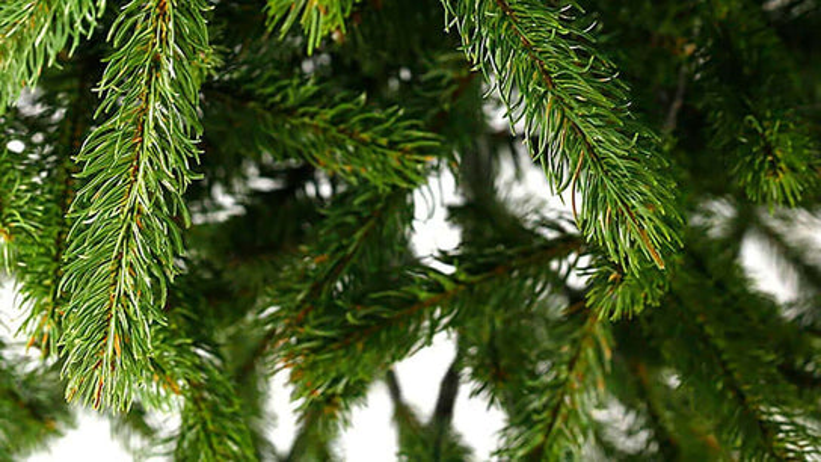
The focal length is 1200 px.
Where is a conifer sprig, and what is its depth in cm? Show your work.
Position in the image: (405, 316)
Edges: (284, 364), (577, 240)
Size in the image = √((577 − 284)² + (364 − 240)²) = 318 px
True size ≈ 14.0 cm
Distance from the camera = focal length × true size ÷ size in the image = 1200 × 14.0 ÷ 318 = 52.8 cm
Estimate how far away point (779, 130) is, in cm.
47.8
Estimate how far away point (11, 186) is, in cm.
47.2
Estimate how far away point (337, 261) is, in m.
0.55
